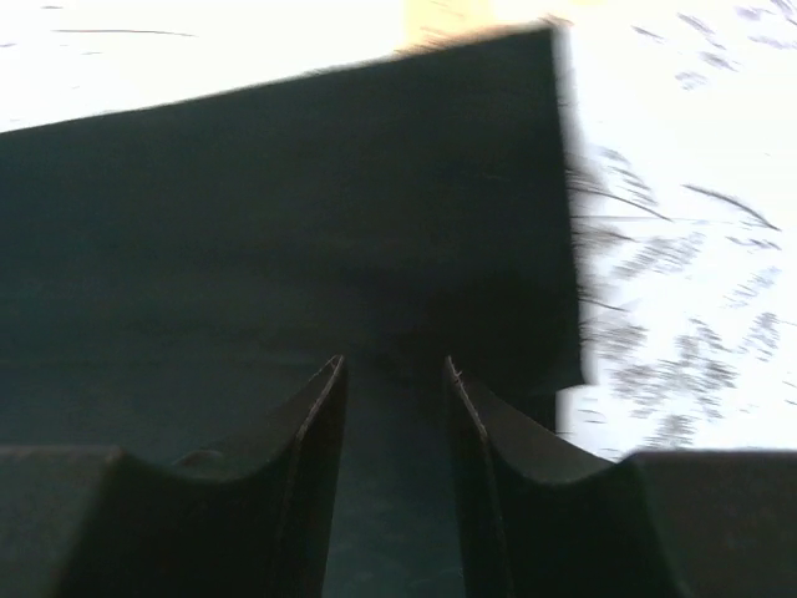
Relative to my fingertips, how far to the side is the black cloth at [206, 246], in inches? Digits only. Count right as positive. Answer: -3.0
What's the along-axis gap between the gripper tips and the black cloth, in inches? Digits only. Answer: 2.4
